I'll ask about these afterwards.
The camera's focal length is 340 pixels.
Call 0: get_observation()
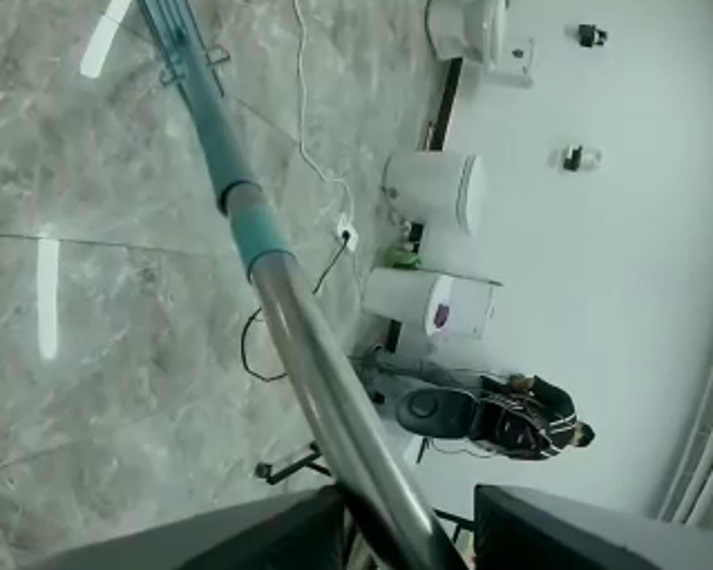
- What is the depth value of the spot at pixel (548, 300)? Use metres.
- Approximately 2.15 m
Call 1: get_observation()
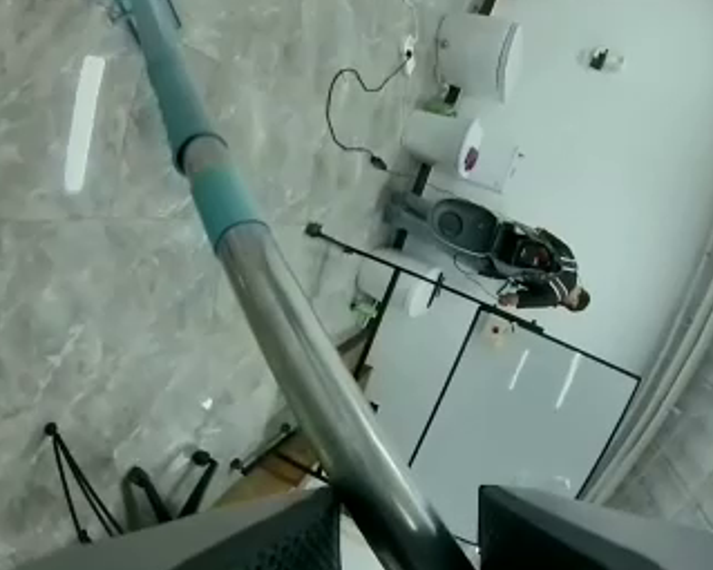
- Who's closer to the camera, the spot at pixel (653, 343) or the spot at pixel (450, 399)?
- The spot at pixel (450, 399)
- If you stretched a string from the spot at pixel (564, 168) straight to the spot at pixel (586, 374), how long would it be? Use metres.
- Approximately 1.79 m
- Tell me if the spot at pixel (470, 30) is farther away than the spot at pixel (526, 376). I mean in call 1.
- Yes
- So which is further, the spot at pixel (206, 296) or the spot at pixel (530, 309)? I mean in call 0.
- The spot at pixel (530, 309)
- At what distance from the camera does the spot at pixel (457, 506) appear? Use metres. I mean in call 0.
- Approximately 2.30 m
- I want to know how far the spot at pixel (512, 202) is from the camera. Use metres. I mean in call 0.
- Approximately 2.29 m
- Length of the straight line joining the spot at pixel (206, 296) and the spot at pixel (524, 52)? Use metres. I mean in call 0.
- Approximately 2.42 m
